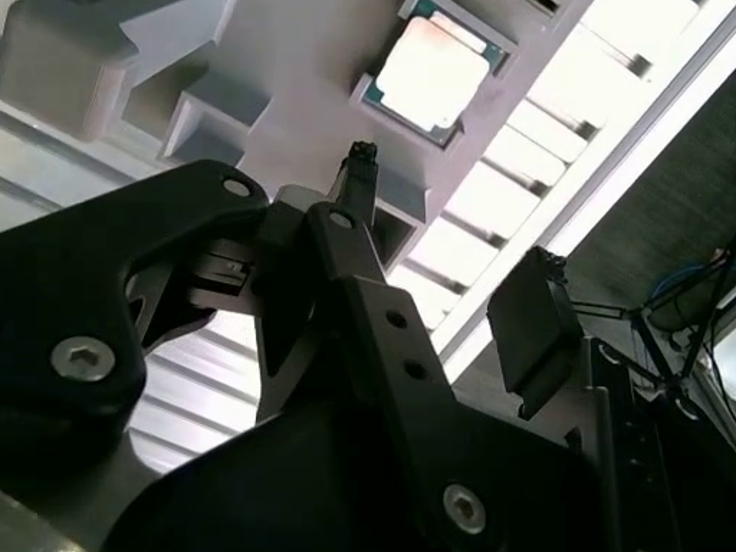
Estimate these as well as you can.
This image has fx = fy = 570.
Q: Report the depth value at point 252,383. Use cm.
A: 41.0 cm or so.
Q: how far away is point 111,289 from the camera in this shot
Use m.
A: Roughly 0.076 m.
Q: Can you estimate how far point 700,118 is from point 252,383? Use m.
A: ~1.094 m
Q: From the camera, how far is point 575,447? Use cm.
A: 9.1 cm.
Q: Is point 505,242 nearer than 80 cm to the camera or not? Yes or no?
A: Yes.
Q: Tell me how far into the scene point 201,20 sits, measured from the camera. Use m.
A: It's 0.238 m away.
